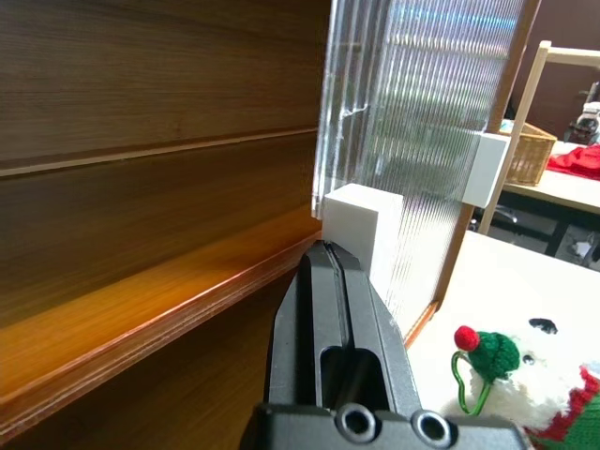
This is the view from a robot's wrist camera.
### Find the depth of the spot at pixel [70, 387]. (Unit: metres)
0.111 m

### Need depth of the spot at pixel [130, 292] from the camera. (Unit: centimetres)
14.6 cm

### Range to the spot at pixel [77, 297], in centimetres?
14.1 cm

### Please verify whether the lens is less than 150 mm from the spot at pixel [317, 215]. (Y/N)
Y

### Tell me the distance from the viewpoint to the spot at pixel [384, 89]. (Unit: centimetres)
10.5 cm

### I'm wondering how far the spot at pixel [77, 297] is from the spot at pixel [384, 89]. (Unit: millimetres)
134 mm

